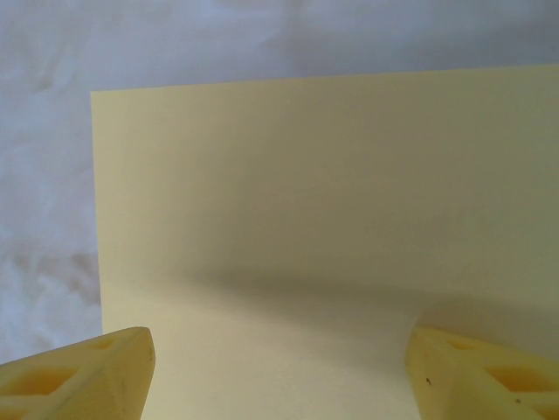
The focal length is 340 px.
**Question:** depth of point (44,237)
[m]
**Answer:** 0.138 m

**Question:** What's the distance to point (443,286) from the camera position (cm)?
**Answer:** 8.9 cm

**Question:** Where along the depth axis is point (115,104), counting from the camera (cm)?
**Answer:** 11.7 cm

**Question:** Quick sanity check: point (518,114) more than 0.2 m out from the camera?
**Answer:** No

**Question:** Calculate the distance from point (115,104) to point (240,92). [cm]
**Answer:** 4.7 cm

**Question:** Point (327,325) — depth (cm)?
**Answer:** 10.1 cm

